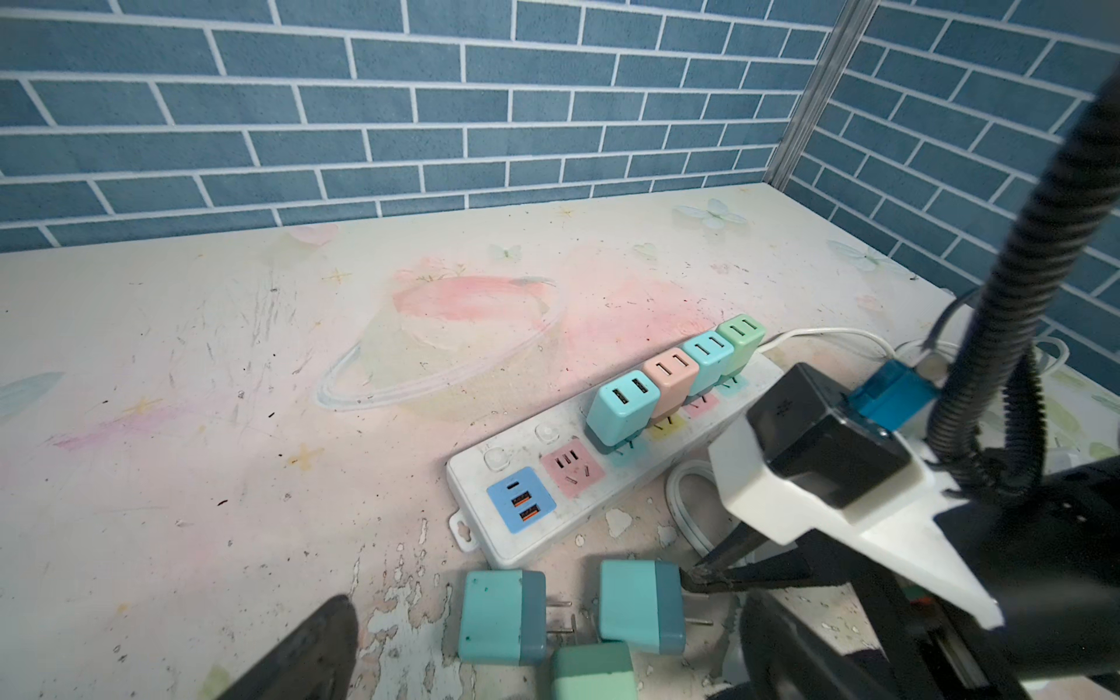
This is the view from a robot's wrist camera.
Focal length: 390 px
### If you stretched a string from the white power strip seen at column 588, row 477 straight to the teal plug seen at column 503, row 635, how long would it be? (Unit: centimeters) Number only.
10.4

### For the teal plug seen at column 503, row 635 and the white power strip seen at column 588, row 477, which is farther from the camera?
white power strip

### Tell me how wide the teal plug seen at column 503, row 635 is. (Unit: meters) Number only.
0.046

